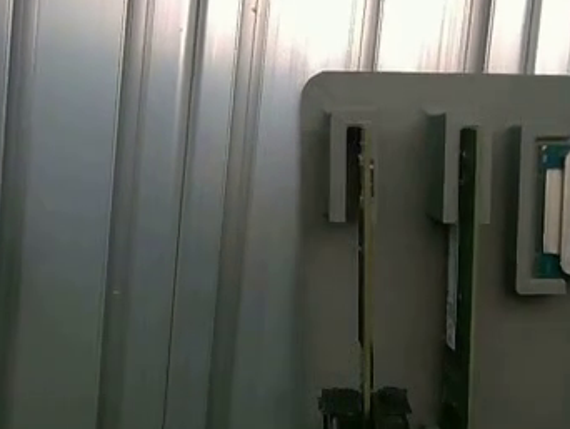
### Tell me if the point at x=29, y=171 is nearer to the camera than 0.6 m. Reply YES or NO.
YES

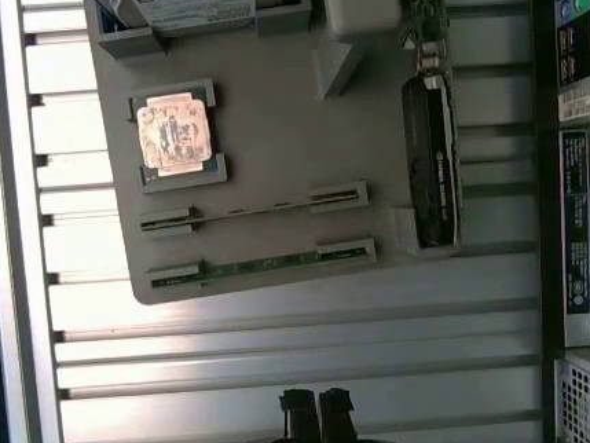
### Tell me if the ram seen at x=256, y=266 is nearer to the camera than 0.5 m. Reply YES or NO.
YES

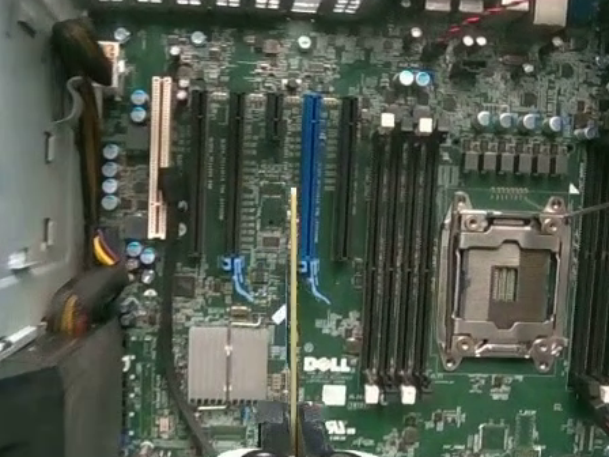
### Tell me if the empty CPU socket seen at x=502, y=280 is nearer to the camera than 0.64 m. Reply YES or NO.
YES

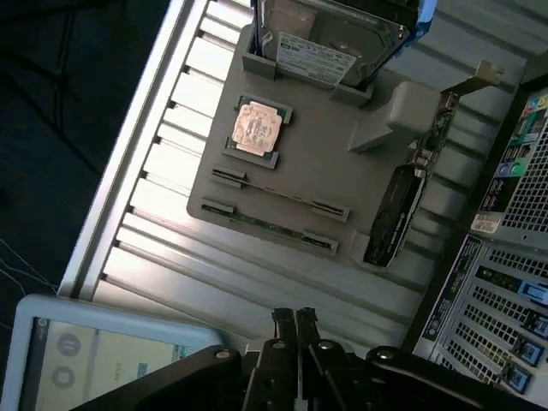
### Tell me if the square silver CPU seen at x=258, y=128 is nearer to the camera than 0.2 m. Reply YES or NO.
NO

